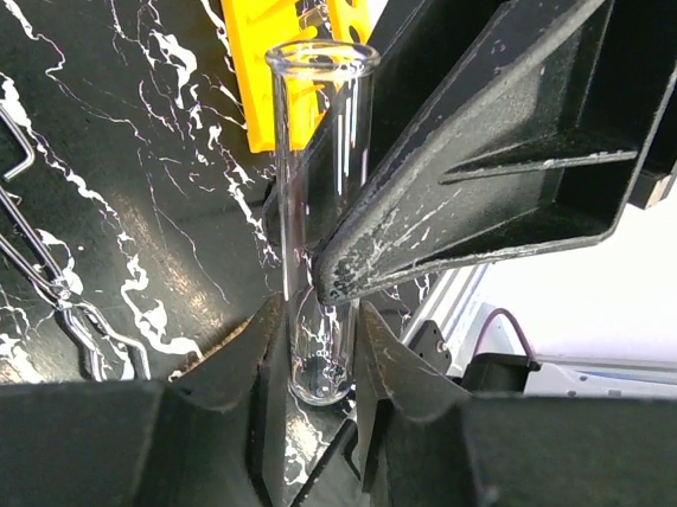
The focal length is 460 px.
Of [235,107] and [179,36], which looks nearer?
[179,36]

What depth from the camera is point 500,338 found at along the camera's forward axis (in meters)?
0.706

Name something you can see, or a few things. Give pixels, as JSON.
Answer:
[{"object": "clear glass test tube", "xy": [306, 196]}]

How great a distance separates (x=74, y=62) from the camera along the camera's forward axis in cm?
29.4

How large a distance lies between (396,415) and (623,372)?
793 mm

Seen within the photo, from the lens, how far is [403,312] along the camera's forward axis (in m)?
0.531

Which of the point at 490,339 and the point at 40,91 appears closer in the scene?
the point at 40,91

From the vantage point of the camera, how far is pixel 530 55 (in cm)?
8.5

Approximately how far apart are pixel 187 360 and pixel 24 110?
7.56 inches

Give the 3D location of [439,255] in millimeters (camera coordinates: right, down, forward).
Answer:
(24, 0, 111)

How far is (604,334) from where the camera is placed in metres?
0.718

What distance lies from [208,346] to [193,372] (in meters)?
0.275

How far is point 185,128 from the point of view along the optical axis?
34.9cm

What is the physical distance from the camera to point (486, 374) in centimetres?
41.8

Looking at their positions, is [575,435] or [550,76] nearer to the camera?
[575,435]

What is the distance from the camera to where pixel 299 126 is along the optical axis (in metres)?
0.096

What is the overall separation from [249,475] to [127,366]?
10.94 inches

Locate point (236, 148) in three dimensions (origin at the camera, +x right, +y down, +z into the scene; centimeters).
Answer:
(-8.5, -8.7, 38.3)
